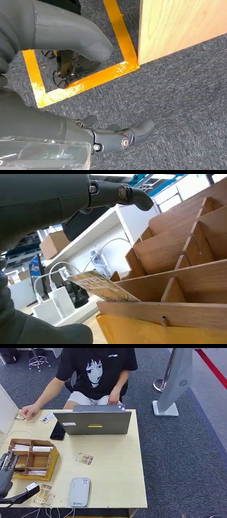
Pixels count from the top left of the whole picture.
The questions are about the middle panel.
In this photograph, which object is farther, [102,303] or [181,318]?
[102,303]

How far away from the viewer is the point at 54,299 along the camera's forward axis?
32.7 centimetres

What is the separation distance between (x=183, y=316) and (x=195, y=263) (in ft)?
0.234

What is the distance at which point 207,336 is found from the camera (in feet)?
0.312

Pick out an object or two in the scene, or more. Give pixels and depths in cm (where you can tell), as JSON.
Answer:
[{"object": "divider box", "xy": [205, 263]}, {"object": "card", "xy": [102, 286], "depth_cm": 13.5}]

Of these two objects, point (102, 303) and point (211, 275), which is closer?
point (211, 275)

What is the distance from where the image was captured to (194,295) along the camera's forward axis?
4.85 inches

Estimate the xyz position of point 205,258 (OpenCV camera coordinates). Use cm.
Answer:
(9.9, -0.1, 16.6)

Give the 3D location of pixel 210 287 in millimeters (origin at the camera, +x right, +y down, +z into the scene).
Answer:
(70, 20, 112)

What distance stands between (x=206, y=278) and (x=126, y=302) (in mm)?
68

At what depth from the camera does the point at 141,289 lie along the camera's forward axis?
0.157 metres

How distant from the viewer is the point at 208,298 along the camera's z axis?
0.116 metres

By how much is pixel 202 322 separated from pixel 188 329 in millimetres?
13

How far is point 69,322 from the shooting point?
1.077 feet

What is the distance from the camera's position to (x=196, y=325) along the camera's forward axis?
0.321 feet

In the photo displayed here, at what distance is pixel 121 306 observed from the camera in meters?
0.148
